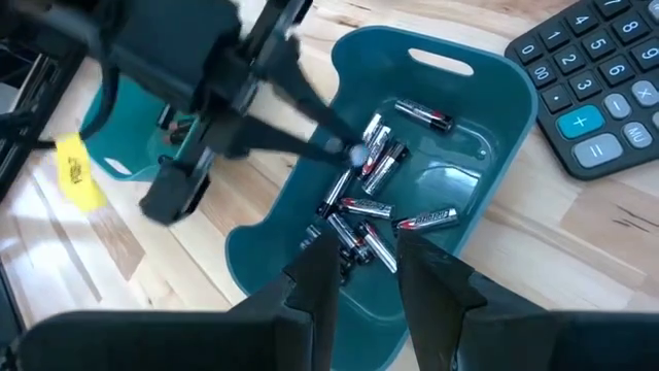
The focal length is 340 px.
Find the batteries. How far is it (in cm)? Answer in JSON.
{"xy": [366, 210], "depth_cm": 27.2}
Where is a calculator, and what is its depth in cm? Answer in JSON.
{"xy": [592, 77], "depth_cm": 21.2}
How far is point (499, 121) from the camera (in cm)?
22.9
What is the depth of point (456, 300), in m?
0.065
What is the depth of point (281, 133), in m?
0.203
